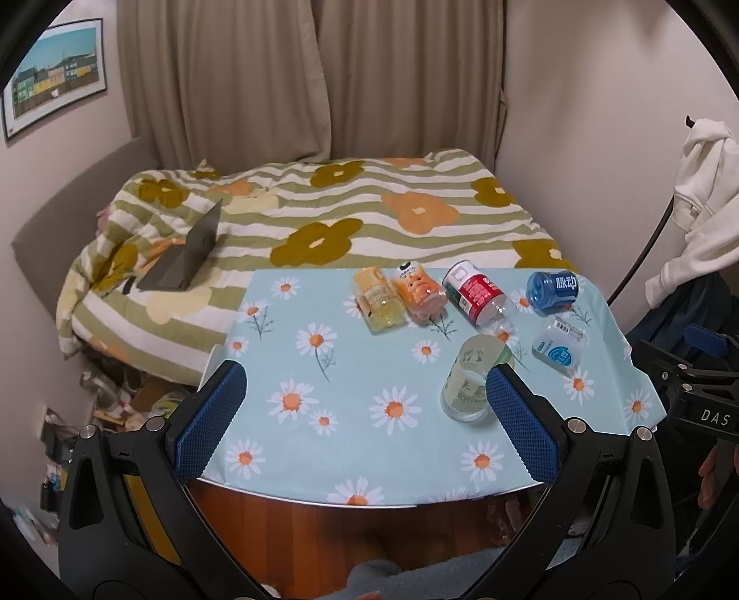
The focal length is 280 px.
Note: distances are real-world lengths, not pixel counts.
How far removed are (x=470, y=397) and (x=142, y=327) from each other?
892 mm

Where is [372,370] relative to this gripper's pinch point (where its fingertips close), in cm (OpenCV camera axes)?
(0.7, 8.4, 24.6)

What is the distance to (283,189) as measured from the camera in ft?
3.883

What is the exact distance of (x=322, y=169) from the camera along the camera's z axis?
4.339 feet

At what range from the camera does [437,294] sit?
40.3 centimetres

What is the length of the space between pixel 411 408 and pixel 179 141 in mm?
1780

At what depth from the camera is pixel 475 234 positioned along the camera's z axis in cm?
90.3

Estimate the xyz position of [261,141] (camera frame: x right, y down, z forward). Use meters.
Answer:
(-0.589, -0.788, 1.372)

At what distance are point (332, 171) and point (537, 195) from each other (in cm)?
98.5

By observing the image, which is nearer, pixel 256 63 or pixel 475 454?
pixel 475 454

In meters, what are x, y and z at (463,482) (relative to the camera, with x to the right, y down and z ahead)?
(0.110, 0.229, 0.255)

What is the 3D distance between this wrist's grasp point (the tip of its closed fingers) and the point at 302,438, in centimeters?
24.5

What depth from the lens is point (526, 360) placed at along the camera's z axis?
0.373 meters

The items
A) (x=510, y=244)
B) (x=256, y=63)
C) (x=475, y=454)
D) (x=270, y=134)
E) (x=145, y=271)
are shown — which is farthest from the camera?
(x=270, y=134)

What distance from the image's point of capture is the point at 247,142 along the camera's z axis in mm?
1379

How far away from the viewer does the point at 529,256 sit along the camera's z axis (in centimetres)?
67.0

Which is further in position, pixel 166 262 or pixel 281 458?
pixel 166 262

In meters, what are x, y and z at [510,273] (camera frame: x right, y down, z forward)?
(0.282, -0.019, 0.513)

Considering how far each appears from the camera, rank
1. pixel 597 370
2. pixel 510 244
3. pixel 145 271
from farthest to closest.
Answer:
pixel 145 271 → pixel 510 244 → pixel 597 370

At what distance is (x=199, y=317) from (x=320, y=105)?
1109 millimetres

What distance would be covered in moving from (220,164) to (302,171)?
2.089ft

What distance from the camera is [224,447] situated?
28.4 cm

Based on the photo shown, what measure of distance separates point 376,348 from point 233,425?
22.8 centimetres

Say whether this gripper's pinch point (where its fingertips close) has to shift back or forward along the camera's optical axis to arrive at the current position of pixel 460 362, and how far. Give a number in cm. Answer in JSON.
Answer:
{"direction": "forward", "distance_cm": 13.4}

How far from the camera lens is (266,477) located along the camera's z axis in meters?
0.262

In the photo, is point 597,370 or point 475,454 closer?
point 475,454

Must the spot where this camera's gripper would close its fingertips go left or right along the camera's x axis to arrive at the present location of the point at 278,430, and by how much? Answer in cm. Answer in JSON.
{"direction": "left", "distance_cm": 11.0}
